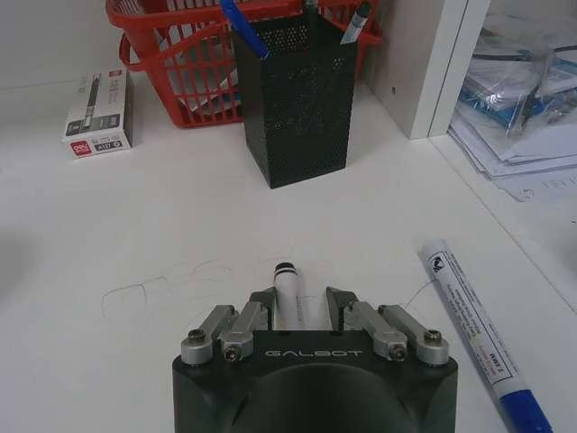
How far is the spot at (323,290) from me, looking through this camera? The z-distance from the camera to the spot at (323,290) is 229 mm.
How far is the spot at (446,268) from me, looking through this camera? The z-distance from the camera to the spot at (446,268) is 220 mm.
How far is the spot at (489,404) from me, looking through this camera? The z-distance from the camera to the spot at (489,404) is 179 mm.
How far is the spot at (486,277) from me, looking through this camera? The z-distance from the camera to the spot at (486,277) is 232 mm.
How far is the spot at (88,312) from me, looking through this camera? The z-distance from the camera to the spot at (88,312) is 225 mm.
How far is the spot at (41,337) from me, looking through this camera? The z-distance from the camera to the spot at (41,337) is 215 mm.
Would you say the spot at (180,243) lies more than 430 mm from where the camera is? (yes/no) No
